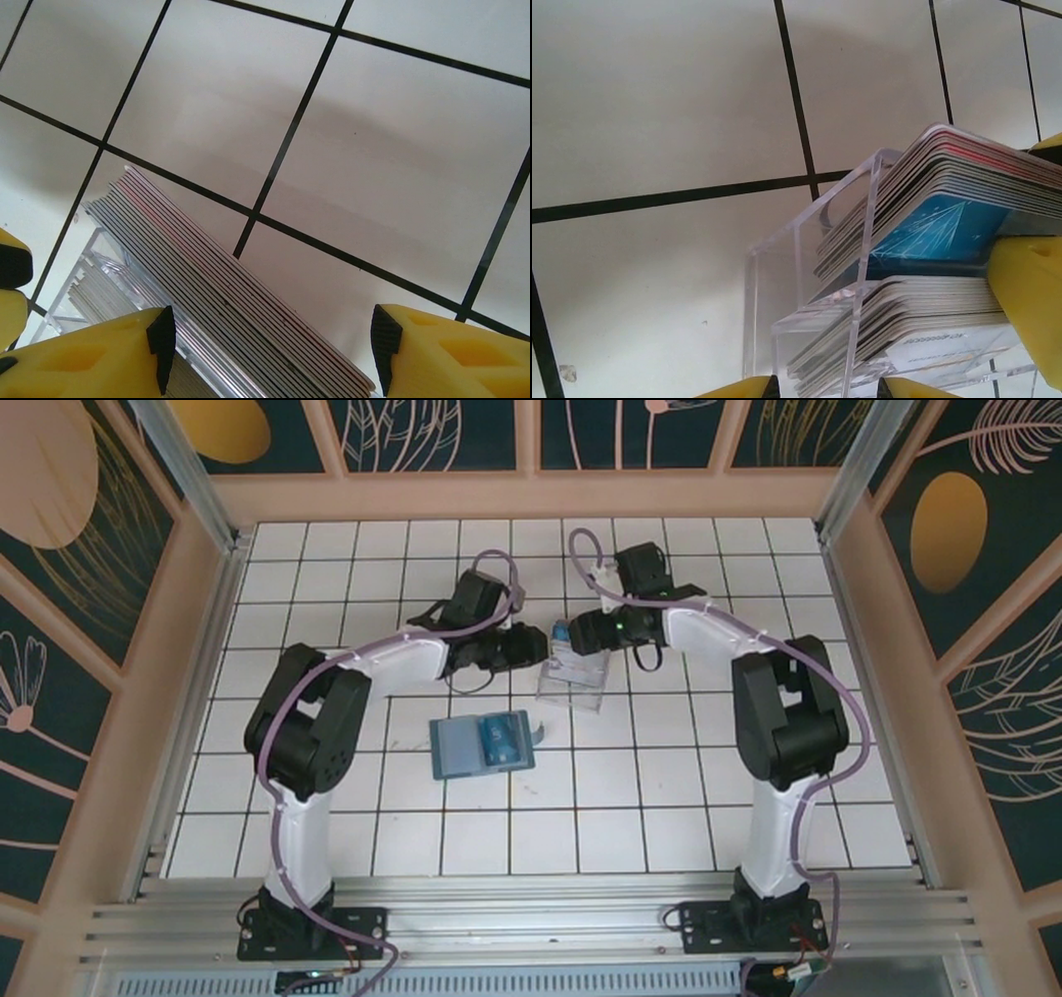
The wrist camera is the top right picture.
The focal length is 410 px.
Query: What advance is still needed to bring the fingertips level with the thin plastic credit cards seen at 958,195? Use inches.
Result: 0.8 in
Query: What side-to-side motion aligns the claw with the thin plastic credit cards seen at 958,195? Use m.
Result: Right 0.030 m
